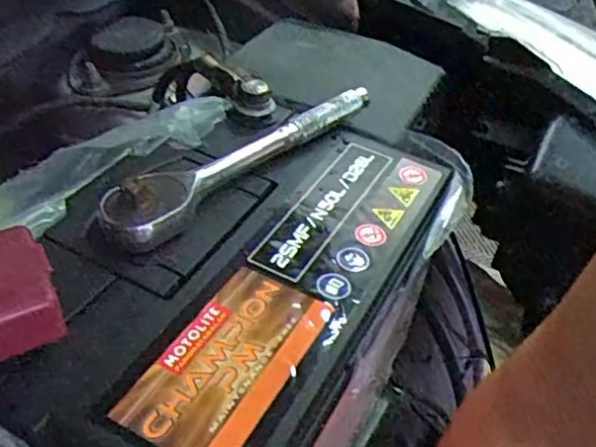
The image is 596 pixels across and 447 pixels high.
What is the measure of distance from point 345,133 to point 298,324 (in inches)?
6.18

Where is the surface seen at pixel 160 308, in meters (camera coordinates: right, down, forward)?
(-0.061, 0.038, 0.286)

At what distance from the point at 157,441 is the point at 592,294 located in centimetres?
18.9

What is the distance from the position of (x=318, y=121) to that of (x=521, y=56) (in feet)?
0.695

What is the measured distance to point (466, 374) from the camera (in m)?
0.570

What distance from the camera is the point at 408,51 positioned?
1.713 feet

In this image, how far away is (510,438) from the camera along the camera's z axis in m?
0.319

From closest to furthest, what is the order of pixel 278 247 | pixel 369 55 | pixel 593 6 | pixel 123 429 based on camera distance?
pixel 123 429 < pixel 278 247 < pixel 369 55 < pixel 593 6

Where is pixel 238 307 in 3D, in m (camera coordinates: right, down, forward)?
(-0.027, 0.038, 0.287)

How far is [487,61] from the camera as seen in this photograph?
50.9cm

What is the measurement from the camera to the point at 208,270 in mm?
305

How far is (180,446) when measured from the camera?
0.235m

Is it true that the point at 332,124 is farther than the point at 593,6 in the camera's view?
No

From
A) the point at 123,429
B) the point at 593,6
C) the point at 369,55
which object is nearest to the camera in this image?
the point at 123,429

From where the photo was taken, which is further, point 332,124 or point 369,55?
point 369,55

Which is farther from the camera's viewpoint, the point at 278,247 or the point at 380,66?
the point at 380,66

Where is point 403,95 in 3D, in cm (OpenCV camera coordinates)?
(7.9, -9.6, 47.8)

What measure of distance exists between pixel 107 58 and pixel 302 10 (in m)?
0.169

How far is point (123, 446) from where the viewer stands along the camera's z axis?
0.773 ft

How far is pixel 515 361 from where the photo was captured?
329 millimetres

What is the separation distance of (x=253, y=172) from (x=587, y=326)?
0.605 ft

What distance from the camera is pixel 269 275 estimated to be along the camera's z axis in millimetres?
303

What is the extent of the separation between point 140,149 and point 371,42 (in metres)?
0.255
